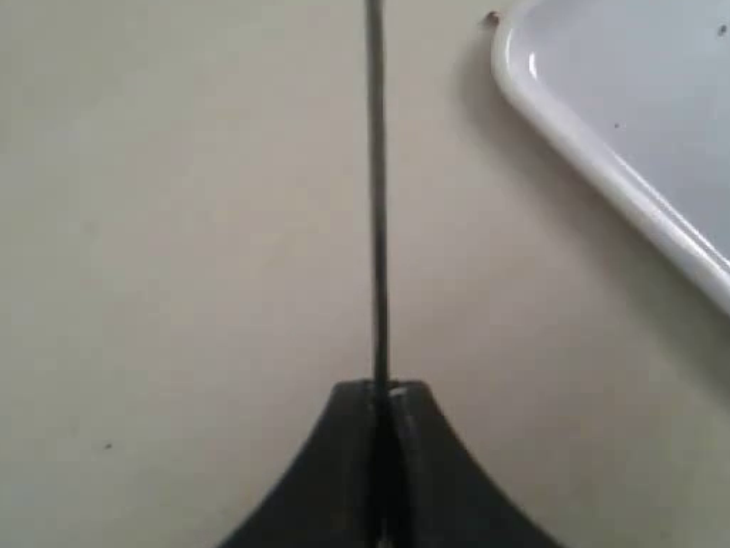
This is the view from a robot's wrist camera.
| estimated depth of point (29, 165) | 28 cm |
| point (94, 268) z-depth | 27 cm |
| measured depth of point (83, 450) | 25 cm |
| point (362, 157) depth estimate | 27 cm |
| distance camera to point (282, 192) | 27 cm |
